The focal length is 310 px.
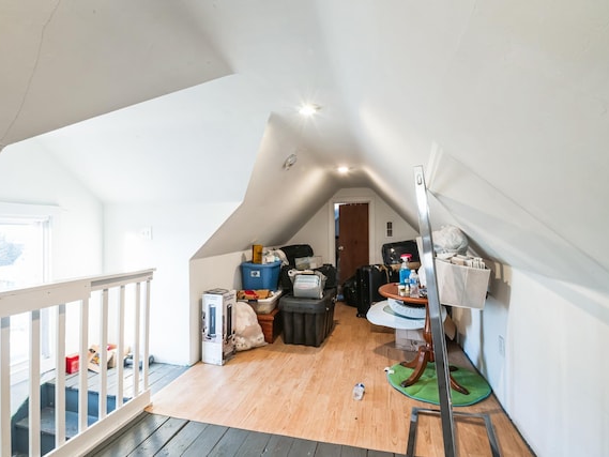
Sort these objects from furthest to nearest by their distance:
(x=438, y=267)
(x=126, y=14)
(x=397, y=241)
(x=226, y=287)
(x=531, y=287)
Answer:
(x=397, y=241) > (x=226, y=287) > (x=438, y=267) > (x=531, y=287) > (x=126, y=14)

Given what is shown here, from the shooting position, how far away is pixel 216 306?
9.76 ft

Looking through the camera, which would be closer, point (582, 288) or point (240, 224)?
point (582, 288)

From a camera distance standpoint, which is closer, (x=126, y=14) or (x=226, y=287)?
(x=126, y=14)

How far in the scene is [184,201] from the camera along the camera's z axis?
297 cm

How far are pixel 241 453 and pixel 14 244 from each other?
257 centimetres

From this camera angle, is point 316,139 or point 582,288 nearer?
point 582,288

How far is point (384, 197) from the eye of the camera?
5.21 meters

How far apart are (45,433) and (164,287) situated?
132cm

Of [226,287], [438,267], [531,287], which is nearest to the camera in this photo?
[531,287]

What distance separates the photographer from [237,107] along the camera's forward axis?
6.51ft

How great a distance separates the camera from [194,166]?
254cm

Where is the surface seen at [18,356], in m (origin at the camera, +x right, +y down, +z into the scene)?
(-2.44, 1.09, 2.58)

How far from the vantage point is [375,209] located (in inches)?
222

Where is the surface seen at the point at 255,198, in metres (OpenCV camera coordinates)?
(-0.48, -0.29, 2.96)

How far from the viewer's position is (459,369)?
2745mm

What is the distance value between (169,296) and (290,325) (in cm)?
132

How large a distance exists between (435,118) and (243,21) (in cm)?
84

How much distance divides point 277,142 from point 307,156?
703 mm

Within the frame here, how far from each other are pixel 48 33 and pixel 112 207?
2.67m

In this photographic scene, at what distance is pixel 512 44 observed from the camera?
55cm

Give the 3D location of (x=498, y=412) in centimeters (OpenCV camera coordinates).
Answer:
(132, 126, 213)

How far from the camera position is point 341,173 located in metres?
4.33
